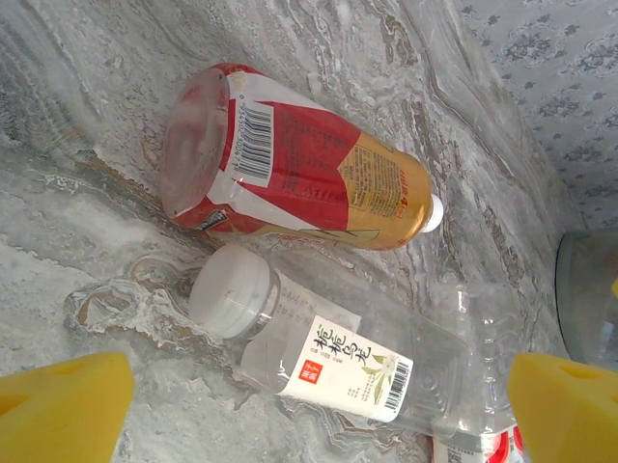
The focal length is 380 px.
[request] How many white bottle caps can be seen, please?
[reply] Two white bottle caps can be seen.
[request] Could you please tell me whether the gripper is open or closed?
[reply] The gripper is open.
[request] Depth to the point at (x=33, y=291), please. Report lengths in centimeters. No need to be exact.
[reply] About 15 cm from the camera.
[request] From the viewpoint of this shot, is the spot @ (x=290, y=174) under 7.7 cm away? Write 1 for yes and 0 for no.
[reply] 0
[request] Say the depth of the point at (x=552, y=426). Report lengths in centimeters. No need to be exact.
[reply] 8 cm.
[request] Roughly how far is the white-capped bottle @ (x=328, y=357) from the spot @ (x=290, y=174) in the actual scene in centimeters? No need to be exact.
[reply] Close to 9 cm.
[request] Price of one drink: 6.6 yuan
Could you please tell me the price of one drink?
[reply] 6.6 yuan
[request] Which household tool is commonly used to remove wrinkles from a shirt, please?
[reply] An iron
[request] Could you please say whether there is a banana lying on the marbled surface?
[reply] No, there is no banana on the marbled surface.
